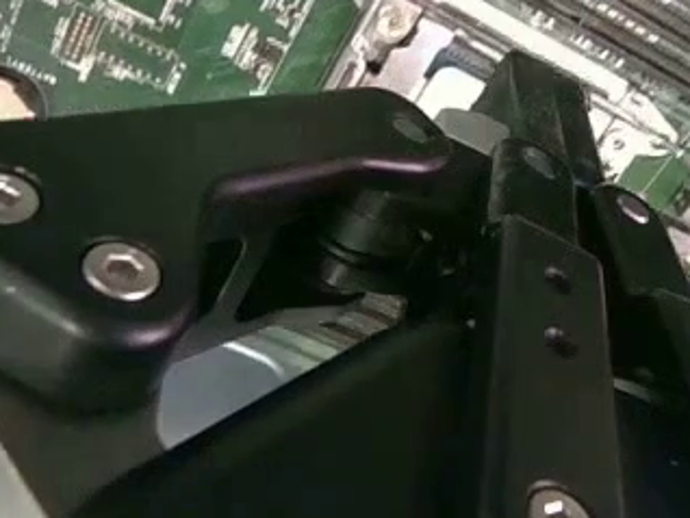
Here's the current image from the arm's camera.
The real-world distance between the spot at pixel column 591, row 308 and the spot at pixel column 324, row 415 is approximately 3 centimetres.
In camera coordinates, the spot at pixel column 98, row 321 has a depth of 7 centimetres.
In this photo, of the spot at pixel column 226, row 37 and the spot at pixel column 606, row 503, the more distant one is the spot at pixel column 226, row 37.
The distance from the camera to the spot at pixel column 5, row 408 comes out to 7 centimetres.
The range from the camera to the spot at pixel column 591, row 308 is 9 centimetres.
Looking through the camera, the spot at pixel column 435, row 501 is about 7 centimetres away.
